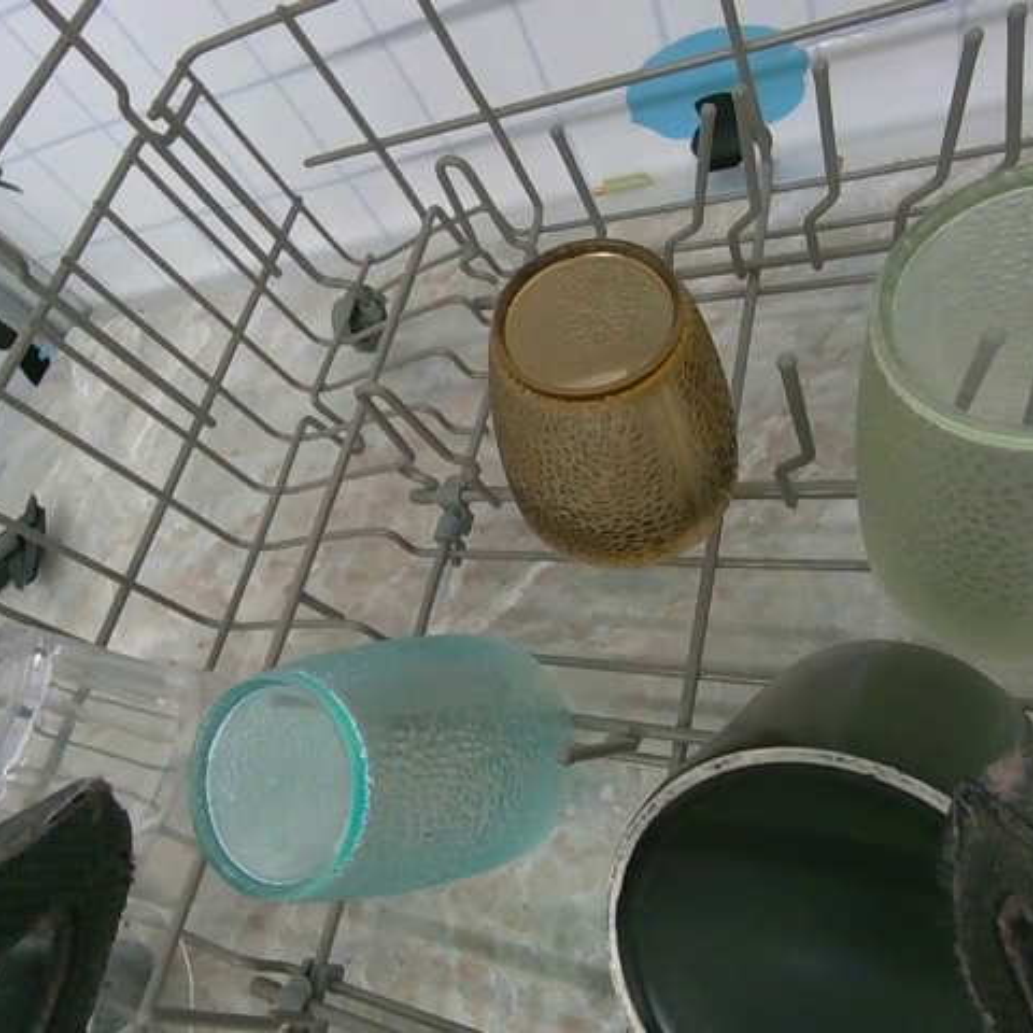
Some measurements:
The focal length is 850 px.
- Suppose the amber cup at <614, 418> slid a tiny bit left within the picture. Would its on-screen distance from the dark mug at <780, 902> grow?
- yes
- If a cover slid in from the right edge of the image, would the dark mug at <780, 902> be hidden before or after the amber cup at <614, 418>?
- before
- If a horizontal line swept down the image from its top edge, which would it touch first, the amber cup at <614, 418> or the light blue cup at <373, 769>?
- the amber cup
